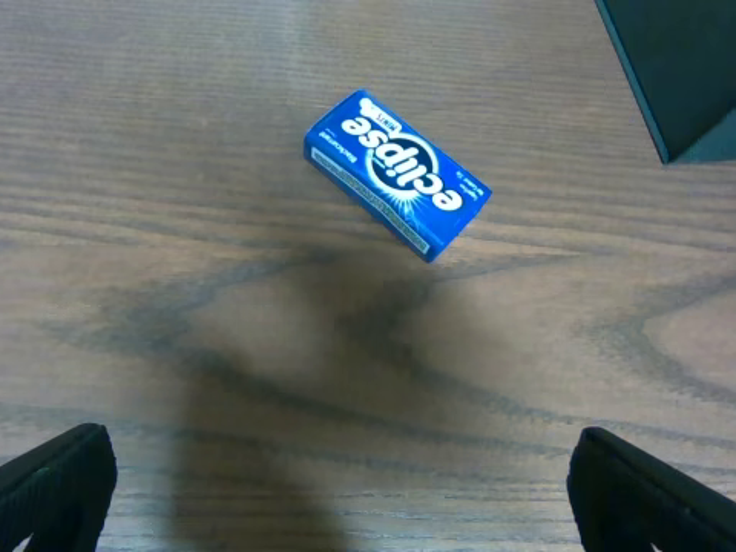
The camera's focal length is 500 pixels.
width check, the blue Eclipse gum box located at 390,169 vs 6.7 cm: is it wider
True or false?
False.

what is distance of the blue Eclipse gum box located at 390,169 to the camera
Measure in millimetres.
Around 209 mm.

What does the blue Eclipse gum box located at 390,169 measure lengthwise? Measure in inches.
Around 3.0 in.

